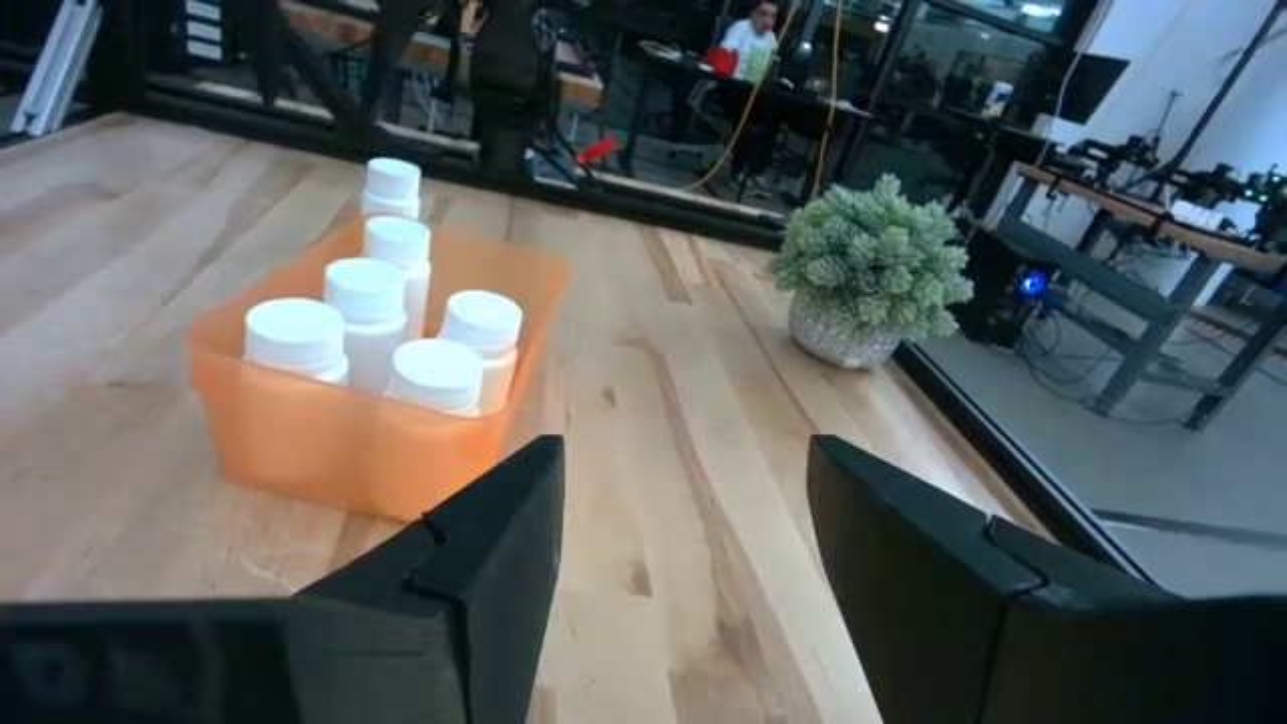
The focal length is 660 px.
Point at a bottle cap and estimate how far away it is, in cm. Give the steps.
Pixel: (435, 381)
Edges: (393, 369), (481, 380)
Apparent span = sqrt((481 - 393)**2 + (380 - 369)**2) = 89 px
Real span ~ 3.6 cm
Distance = focal length * real span / apparent span = 660 * 3.6 / 89 = 26.7 cm
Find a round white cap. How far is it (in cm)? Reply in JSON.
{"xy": [292, 324], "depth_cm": 26.8}
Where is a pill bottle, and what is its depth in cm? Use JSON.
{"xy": [364, 280], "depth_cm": 30.9}
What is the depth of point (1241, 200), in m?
2.562
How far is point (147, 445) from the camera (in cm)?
28.1
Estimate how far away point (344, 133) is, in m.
0.670
